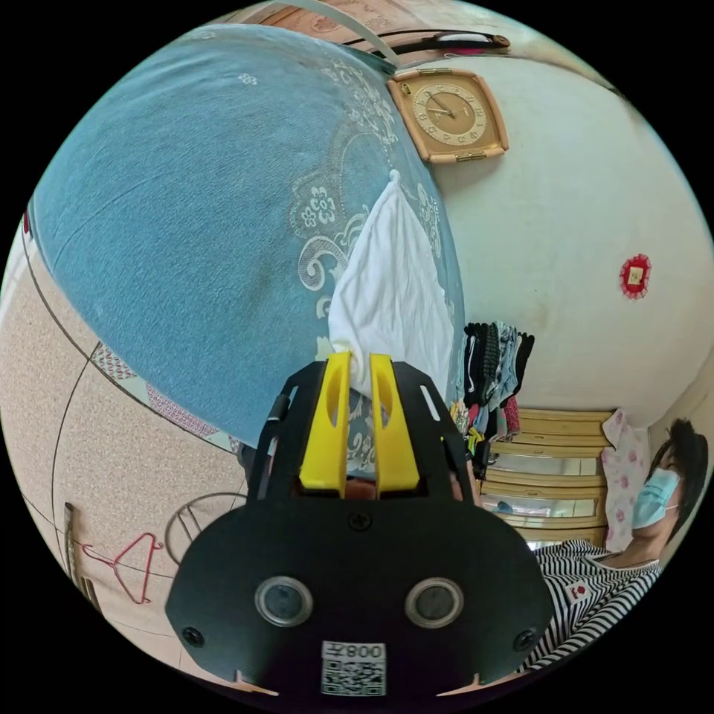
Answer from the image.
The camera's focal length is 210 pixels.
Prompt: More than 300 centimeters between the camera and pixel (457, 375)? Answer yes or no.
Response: No

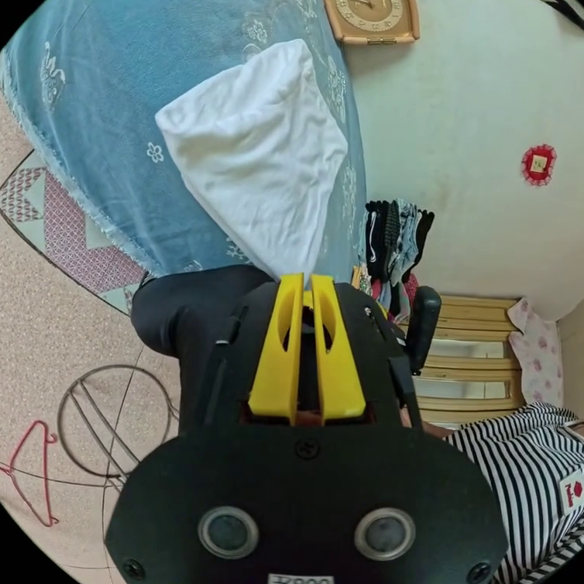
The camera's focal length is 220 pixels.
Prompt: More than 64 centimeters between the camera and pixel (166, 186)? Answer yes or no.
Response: No

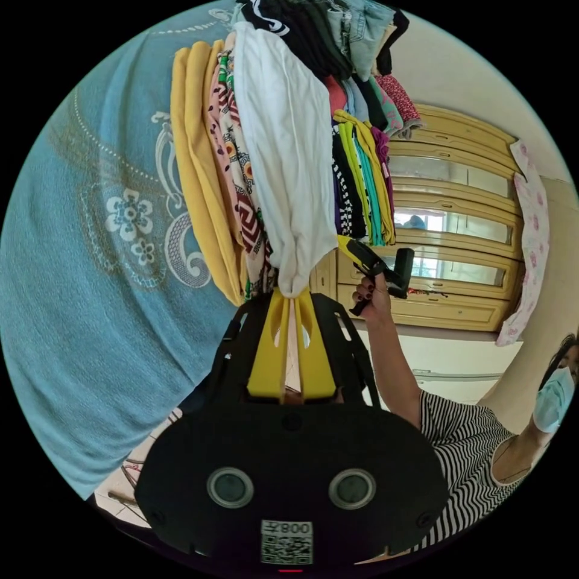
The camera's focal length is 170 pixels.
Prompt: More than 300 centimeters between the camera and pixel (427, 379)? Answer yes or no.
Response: No

